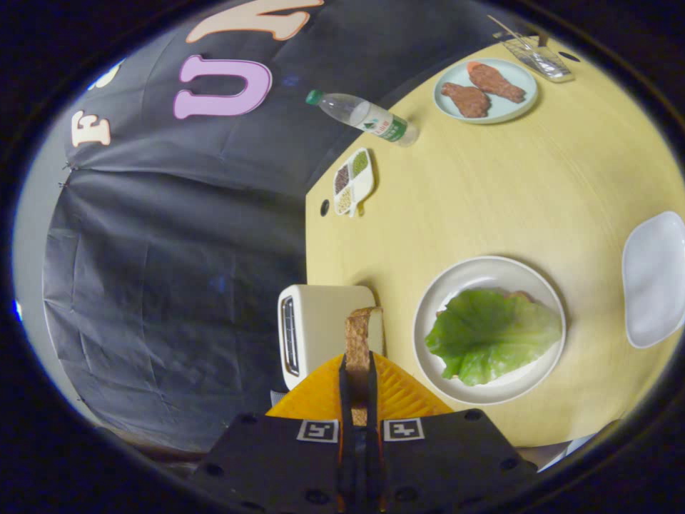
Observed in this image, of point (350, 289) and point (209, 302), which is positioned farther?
point (209, 302)

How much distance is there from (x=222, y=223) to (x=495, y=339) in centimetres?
89.0

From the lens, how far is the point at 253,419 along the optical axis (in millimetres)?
63

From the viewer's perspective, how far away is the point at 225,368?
2.341 feet

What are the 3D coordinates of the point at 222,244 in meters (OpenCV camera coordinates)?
(-0.442, -0.056, 0.786)

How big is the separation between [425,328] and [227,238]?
0.763 metres

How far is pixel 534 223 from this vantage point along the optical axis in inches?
8.26

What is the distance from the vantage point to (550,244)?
0.191m

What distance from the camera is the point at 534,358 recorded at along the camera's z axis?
0.549 ft

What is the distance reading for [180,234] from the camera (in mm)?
717

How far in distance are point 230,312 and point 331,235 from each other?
50.4 centimetres

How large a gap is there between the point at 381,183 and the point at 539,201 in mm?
328

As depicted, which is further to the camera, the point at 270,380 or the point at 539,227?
the point at 270,380

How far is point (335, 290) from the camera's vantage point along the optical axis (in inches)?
14.94

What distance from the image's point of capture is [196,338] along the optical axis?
693mm

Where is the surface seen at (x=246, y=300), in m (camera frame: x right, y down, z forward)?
(-0.356, 0.178, 0.800)

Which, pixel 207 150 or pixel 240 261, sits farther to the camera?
pixel 240 261

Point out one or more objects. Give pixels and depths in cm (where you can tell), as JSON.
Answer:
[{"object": "bread", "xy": [516, 294], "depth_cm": 21.0}, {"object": "table", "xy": [540, 193], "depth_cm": 20.1}, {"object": "greens", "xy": [492, 335], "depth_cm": 20.8}, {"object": "water bottle", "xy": [363, 116]}]
